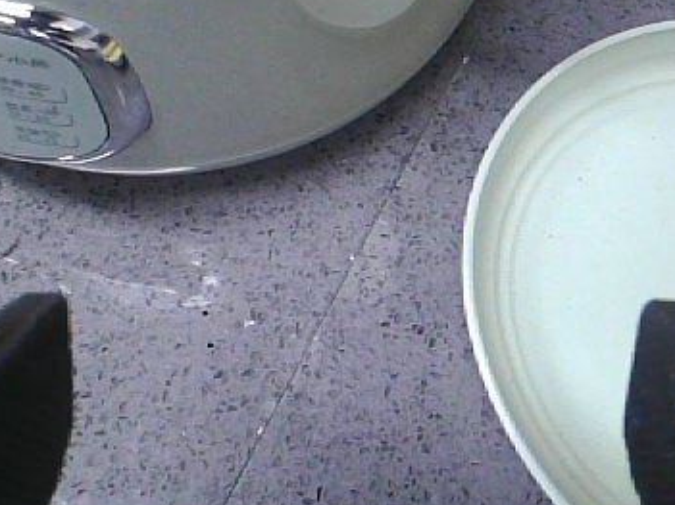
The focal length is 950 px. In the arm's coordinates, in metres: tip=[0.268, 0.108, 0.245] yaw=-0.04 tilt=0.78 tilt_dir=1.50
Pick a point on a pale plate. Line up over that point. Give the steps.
Pale plate: pixel (631, 177)
Going straight down, the gripper lands at: (326, 473)
Gap right in the image ~ 0.104 m
Gap up in the image ~ 0.100 m
Image right, in the arm's axes = (cos(yaw), sin(yaw)) = (cos(-0.04), sin(-0.04)) = (0.999, -0.040)
Image up, in the arm's axes = (-sin(yaw), cos(yaw)) = (0.040, 0.999)
Move = gap right * image right + gap up * image up = 0.104 * (0.999, -0.040) + 0.100 * (0.040, 0.999) = (0.108, 0.096) m
Goal = tip + move = (0.268, 0.108) + (0.108, 0.096) = (0.376, 0.204) m
Distance to move = sqrt(0.108**2 + 0.096**2) = 0.144 m
Already lined up (within 0.02 m)? 0.144 >= 0.02, so no
